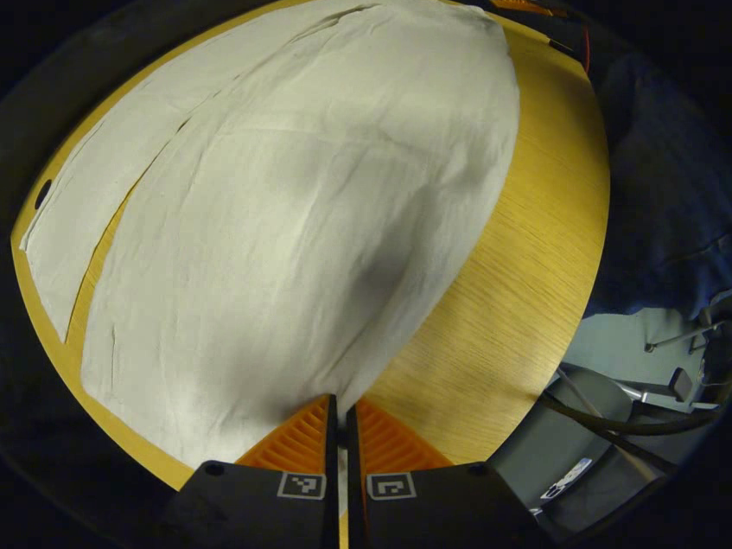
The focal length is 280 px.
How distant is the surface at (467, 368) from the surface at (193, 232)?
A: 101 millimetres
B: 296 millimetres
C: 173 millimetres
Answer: C
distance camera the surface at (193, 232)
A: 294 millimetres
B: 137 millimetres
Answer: B
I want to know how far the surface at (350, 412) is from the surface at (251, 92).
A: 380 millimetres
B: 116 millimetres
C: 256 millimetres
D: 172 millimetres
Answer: C
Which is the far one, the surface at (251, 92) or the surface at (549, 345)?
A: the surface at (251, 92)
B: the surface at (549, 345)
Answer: A
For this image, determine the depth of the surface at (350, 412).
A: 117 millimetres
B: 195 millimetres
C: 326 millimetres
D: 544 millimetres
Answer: A
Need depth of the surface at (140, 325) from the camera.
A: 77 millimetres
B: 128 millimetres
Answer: B
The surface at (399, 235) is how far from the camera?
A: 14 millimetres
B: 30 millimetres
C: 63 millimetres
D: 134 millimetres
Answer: D
